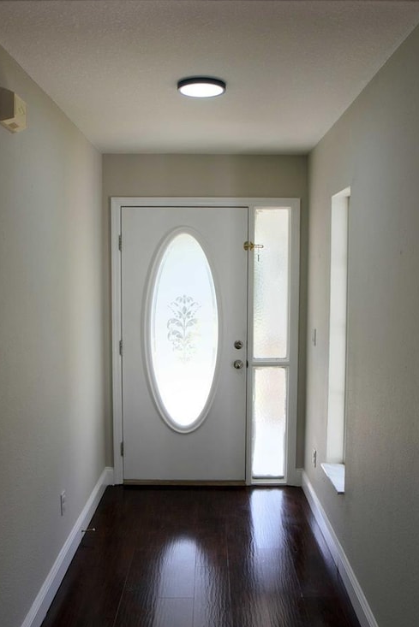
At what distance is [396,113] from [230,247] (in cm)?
192

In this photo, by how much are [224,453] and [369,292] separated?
2014 millimetres

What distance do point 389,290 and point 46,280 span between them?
1.48 m

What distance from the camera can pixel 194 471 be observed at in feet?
13.1

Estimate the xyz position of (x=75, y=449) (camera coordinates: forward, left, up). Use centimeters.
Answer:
(313, 73, -74)

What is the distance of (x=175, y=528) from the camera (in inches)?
133

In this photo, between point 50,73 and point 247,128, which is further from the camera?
point 247,128

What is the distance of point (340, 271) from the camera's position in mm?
3175

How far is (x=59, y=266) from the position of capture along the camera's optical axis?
9.19 feet

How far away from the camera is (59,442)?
2.79 metres

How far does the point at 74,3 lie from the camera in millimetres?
1692

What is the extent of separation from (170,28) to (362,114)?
1.03 meters

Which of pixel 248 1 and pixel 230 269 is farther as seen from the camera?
pixel 230 269

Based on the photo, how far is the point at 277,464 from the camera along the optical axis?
4059 millimetres

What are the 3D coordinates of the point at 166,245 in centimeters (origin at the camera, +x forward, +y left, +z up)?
(390, 29, 46)

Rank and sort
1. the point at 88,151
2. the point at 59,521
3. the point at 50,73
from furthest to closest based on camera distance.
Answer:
the point at 88,151
the point at 59,521
the point at 50,73

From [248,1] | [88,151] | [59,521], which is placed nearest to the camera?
[248,1]

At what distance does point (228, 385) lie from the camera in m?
3.95

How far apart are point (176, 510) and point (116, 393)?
88 centimetres

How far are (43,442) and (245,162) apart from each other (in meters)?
2.30

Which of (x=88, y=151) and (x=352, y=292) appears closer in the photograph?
(x=352, y=292)

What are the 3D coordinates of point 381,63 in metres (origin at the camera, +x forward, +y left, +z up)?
(2.19, -0.66, 0.96)

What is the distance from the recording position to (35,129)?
243 cm
